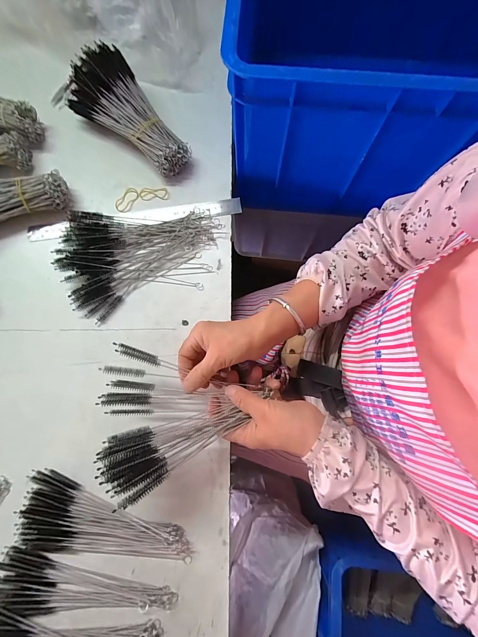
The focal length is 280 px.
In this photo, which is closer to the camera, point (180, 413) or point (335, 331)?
point (180, 413)

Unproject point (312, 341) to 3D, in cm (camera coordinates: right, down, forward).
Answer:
(10.7, 3.3, 40.8)

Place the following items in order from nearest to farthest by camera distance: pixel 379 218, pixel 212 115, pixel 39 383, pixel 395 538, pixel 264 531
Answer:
pixel 395 538 < pixel 379 218 < pixel 39 383 < pixel 212 115 < pixel 264 531

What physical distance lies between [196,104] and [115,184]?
215 millimetres

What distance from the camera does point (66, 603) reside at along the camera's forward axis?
0.339 m

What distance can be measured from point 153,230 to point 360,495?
414 millimetres

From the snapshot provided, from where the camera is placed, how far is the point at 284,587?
50.9 centimetres

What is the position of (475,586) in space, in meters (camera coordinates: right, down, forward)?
(0.192, 0.217, 0.228)

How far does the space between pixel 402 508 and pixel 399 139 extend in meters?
0.420

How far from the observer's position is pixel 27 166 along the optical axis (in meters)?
0.446

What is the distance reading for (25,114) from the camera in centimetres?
43.4

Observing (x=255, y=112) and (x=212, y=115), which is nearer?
(x=255, y=112)

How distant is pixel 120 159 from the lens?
458 millimetres

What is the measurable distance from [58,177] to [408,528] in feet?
1.977

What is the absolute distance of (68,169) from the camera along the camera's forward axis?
0.458m

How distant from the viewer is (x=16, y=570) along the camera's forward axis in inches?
13.48

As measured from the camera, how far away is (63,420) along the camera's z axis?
0.381 m

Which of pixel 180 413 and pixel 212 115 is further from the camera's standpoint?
pixel 212 115

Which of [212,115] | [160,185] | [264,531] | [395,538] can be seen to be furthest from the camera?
[264,531]

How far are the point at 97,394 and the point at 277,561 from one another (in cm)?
49.0

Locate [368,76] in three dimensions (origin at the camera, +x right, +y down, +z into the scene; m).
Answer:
(0.135, -0.252, 0.294)

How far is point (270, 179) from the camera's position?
457mm

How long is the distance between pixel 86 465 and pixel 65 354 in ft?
0.497
